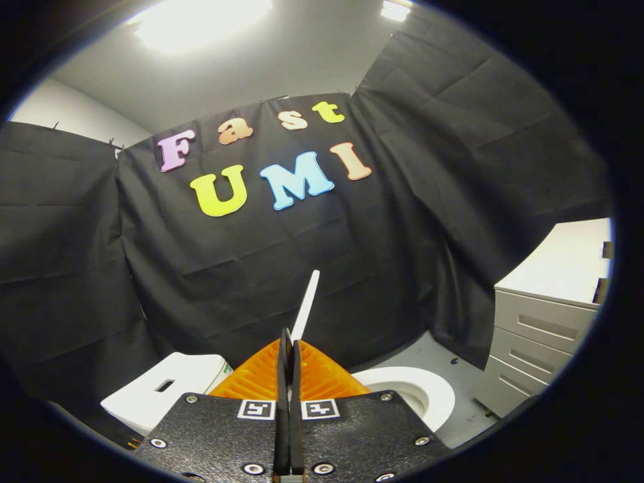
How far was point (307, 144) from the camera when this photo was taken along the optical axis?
3.729ft

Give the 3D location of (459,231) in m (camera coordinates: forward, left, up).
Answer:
(0.891, -0.651, 0.059)

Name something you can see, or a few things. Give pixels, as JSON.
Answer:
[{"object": "seat", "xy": [428, 396]}, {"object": "tank", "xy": [163, 390]}, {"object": "drawer cabinet", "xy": [534, 335]}, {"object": "thin white toilet lid", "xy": [306, 302]}]

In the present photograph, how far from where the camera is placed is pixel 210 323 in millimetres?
830

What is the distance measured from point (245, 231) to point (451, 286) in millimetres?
1113

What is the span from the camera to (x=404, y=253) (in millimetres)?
1146

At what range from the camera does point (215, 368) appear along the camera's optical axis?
33.6cm

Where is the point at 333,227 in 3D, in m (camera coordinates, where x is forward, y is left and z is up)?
(1.082, -0.059, 0.082)

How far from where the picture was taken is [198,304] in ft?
2.742

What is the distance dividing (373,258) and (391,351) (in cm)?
62.9

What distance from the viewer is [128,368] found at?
0.421 m

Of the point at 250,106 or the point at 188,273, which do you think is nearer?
the point at 188,273

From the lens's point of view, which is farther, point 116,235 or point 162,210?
point 162,210

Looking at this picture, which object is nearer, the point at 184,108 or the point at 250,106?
the point at 250,106

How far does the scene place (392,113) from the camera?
40.10 inches

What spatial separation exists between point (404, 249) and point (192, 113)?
2787 millimetres

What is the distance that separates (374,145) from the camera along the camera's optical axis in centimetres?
113.7

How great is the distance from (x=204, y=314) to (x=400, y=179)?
1.251 m
